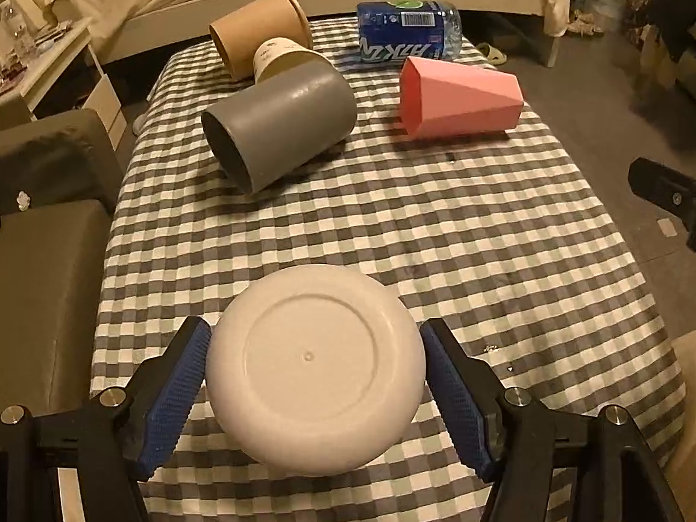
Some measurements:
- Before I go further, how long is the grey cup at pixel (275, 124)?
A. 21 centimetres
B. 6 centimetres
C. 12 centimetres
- C
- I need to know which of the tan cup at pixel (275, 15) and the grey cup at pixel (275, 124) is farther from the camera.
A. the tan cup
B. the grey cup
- A
